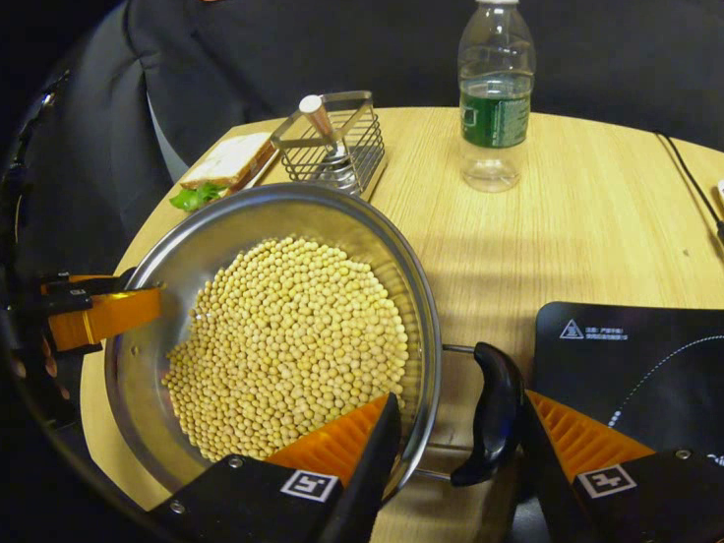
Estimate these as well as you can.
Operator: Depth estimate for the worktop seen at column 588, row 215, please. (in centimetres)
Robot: 22.6
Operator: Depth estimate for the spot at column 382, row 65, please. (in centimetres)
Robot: 44.6
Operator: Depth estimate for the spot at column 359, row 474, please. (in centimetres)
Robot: 8.0
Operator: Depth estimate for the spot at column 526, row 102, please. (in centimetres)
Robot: 18.7
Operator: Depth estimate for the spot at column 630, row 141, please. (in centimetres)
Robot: 27.5
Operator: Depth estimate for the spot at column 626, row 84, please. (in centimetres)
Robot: 27.7
